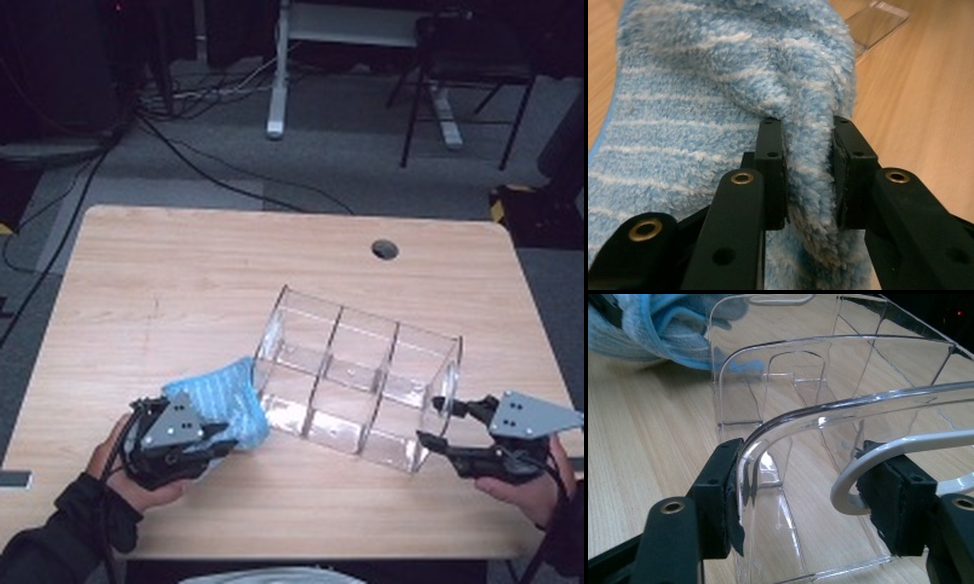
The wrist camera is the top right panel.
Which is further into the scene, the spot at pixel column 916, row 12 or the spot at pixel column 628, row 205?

spot at pixel column 916, row 12

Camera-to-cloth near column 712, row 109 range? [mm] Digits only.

175

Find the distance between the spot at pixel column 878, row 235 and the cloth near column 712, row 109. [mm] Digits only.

134

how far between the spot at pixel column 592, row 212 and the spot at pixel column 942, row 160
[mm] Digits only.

236

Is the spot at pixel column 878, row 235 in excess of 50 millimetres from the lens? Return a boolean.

True

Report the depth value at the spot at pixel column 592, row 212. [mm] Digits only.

163

